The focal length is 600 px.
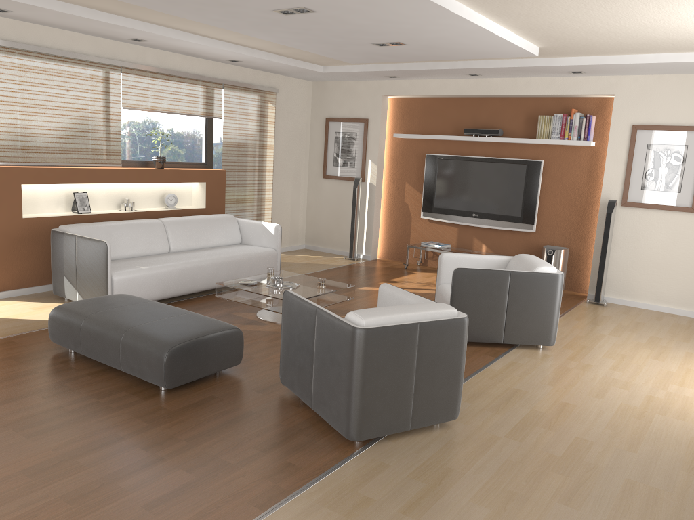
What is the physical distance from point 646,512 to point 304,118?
23.8ft

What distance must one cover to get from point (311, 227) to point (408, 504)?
268 inches

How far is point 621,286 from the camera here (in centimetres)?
679

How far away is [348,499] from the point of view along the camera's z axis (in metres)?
2.68

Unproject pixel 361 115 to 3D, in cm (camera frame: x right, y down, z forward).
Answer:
(21, -204, 849)

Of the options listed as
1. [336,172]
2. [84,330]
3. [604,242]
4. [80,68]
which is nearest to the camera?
[84,330]

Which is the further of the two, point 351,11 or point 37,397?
point 351,11

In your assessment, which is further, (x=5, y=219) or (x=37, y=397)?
(x=5, y=219)

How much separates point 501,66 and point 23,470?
18.9 ft

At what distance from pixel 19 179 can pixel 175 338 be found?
298cm

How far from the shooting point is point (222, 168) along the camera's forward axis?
7.68 meters

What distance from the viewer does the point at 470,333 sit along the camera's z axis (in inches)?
193

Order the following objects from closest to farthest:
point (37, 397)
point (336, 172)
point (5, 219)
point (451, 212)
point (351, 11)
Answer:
point (37, 397)
point (351, 11)
point (5, 219)
point (451, 212)
point (336, 172)

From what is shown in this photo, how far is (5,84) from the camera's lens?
5.39m

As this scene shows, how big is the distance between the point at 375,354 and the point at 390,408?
13.3 inches

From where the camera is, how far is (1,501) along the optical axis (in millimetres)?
2513

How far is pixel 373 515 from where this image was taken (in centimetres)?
257

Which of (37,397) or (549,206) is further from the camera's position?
(549,206)

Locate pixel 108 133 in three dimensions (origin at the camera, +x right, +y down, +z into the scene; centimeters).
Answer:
(-250, -132, 629)

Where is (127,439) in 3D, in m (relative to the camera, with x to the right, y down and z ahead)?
(-1.13, 0.92, 3.09)

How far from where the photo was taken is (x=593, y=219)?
23.3 ft

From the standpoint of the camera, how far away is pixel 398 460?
9.98ft

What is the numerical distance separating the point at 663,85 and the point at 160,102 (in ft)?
17.9
